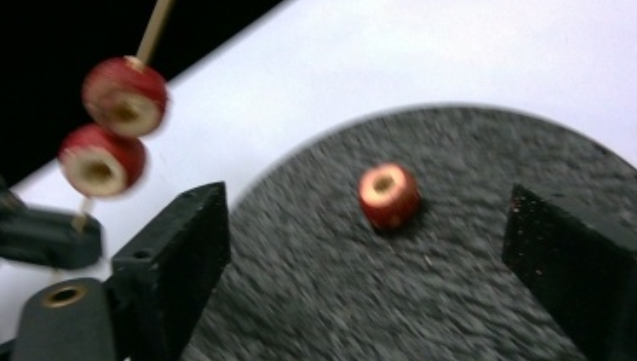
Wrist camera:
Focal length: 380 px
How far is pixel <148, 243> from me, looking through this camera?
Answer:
approx. 7.0cm
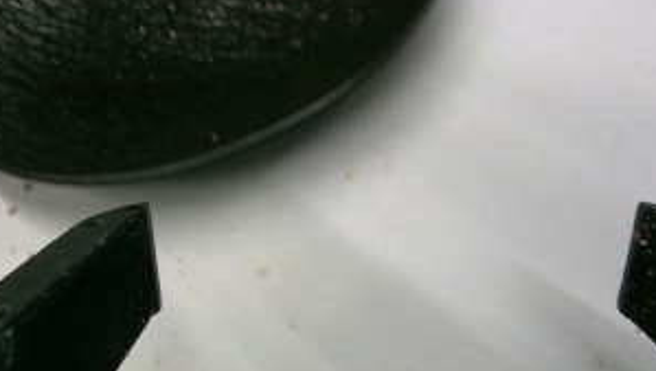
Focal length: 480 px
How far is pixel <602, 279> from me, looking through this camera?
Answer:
approx. 11.6cm
